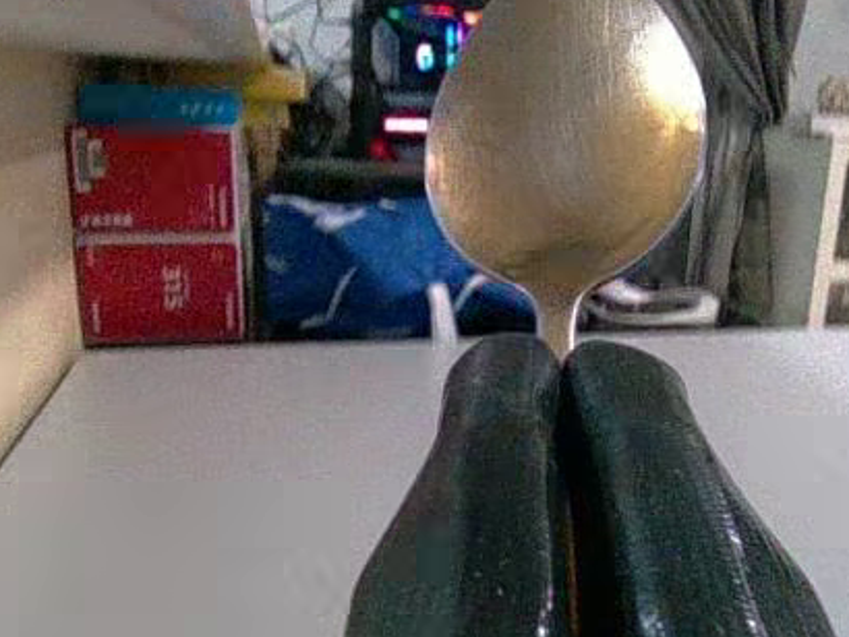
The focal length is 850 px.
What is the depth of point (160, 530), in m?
0.476
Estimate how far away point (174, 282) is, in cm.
82.0
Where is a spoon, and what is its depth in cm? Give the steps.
Position in the image: (568, 114)
Edges: (466, 254), (663, 13)
Span in pixels = sqrt((663 - 466)^2 + (254 - 13)^2) = 311 px
Actual span: about 4.9 cm
Distance from the camera = focal length * actual span / span in pixels = 850 * 4.9 / 311 = 13.4 cm
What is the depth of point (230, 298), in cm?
83.6
